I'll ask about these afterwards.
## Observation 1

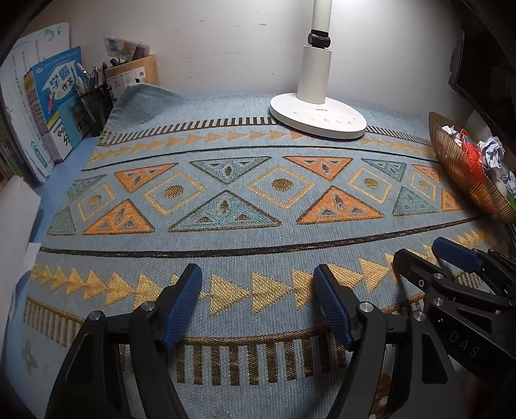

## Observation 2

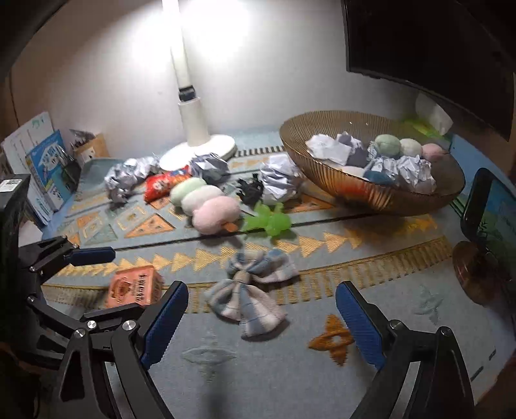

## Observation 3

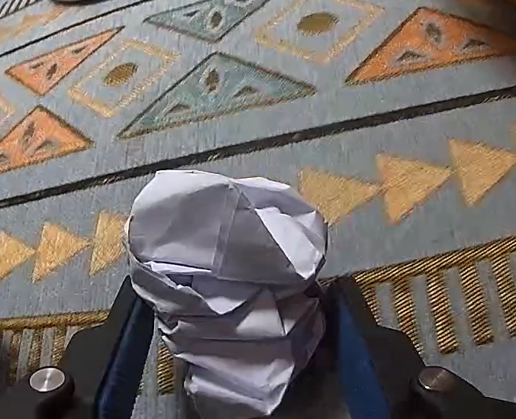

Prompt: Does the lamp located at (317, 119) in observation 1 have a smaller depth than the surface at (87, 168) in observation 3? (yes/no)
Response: No.

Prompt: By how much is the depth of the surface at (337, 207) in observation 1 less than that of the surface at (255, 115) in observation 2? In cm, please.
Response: 24.3 cm.

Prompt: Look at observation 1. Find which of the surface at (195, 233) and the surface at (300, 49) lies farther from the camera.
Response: The surface at (300, 49).

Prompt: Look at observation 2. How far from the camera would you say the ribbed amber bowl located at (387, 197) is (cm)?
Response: Around 14.4 cm.

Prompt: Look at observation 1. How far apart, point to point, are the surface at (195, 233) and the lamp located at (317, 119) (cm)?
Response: Around 21.5 cm.

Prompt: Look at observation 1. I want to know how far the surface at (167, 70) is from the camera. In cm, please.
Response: Around 26.7 cm.

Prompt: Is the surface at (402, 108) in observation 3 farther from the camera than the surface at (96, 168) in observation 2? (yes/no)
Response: No.

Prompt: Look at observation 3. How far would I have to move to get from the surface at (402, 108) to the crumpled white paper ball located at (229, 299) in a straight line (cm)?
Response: Around 10.5 cm.

